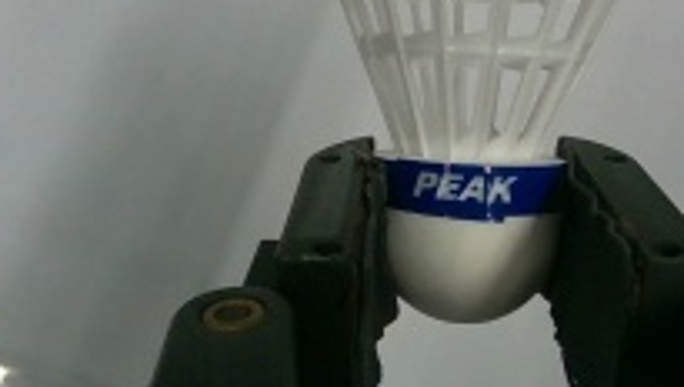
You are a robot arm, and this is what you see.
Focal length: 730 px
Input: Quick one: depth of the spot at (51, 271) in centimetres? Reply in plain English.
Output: I'd estimate 25.9 centimeters.
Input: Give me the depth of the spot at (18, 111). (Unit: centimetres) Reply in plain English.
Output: Roughly 26.4 centimeters.
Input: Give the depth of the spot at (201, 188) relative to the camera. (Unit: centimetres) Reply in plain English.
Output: Close to 26.1 centimeters.
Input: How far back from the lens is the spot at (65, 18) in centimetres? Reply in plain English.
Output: About 26.6 centimeters.
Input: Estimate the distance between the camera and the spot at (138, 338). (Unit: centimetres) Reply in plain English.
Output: I'd estimate 25.7 centimeters.
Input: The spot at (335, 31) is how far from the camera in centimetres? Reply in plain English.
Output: About 26.5 centimeters.
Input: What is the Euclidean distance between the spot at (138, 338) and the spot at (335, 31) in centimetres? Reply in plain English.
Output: ~12.9 centimeters
